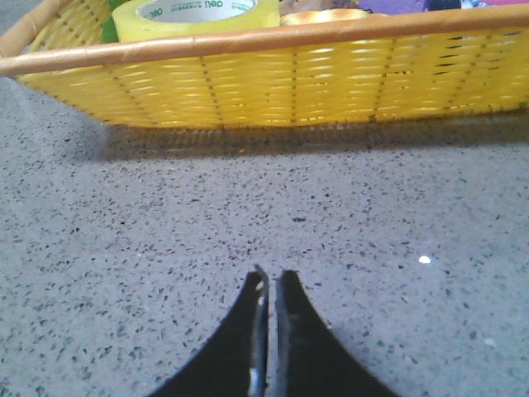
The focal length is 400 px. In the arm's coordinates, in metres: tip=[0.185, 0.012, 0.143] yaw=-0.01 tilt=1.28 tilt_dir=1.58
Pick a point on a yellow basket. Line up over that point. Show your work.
Yellow basket: at (450, 62)
Going straight down, the gripper lands at: (280, 367)
Gap right in the image: about 0.092 m
Gap up in the image: about 0.118 m
Image right, in the arm's axes = (cos(yaw), sin(yaw)) = (cos(-0.01), sin(-0.01)) = (1.000, -0.010)
Image up, in the arm's axes = (-sin(yaw), cos(yaw)) = (0.010, 1.000)
Move = gap right * image right + gap up * image up = 0.092 * (1.000, -0.010) + 0.118 * (0.010, 1.000) = (0.093, 0.117) m
Target = tip + move = (0.185, 0.012) + (0.093, 0.117) = (0.278, 0.129) m
Length of the move = sqrt(0.093^2 + 0.117^2) = 0.149 m
Lined up to begin with (within 0.02 m)? 0.149 >= 0.02, so no
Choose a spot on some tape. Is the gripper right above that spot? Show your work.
Tape: at (142, 20)
Going straight down, the gripper lands at: (280, 367)
Gap right in the image: about -0.072 m
Gap up in the image: about 0.194 m
Image right, in the arm's axes = (cos(yaw), sin(yaw)) = (cos(-0.01), sin(-0.01)) = (1.000, -0.010)
Image up, in the arm's axes = (-sin(yaw), cos(yaw)) = (0.010, 1.000)
Move = gap right * image right + gap up * image up = -0.072 * (1.000, -0.010) + 0.194 * (0.010, 1.000) = (-0.070, 0.195) m
Target = tip + move = (0.185, 0.012) + (-0.070, 0.195) = (0.115, 0.207) m
Length of the move = sqrt((-0.070)^2 + 0.195^2) = 0.207 m
Lined up (within 0.02 m)? 0.207 >= 0.02, so no
